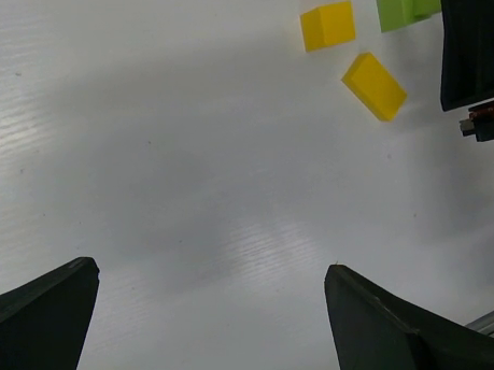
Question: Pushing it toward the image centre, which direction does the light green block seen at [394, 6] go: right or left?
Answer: left

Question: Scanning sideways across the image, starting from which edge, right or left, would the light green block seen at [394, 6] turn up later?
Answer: left

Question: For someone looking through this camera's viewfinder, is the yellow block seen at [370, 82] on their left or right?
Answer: right

